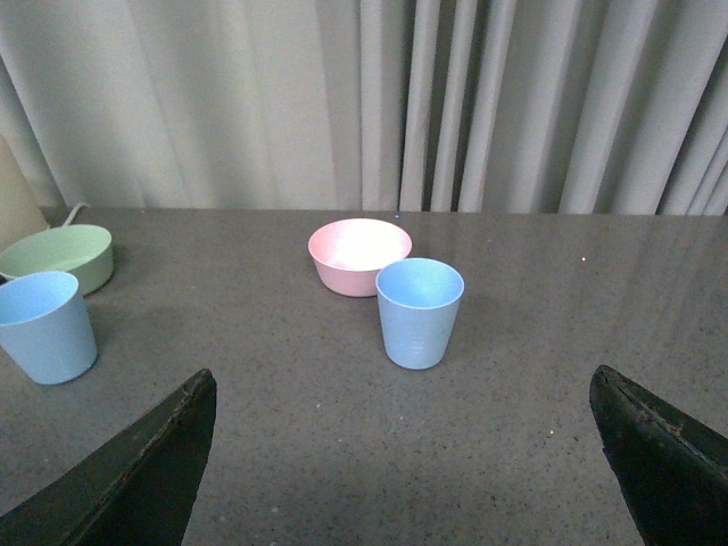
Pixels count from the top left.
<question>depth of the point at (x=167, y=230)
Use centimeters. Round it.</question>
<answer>~65 cm</answer>
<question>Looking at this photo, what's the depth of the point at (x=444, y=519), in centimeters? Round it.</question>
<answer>~30 cm</answer>
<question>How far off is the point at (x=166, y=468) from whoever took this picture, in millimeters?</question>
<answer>~78 mm</answer>
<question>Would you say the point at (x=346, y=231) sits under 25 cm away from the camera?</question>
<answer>No</answer>
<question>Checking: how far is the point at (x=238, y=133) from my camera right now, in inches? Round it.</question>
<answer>~26 in</answer>
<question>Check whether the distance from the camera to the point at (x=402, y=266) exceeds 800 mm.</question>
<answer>No</answer>
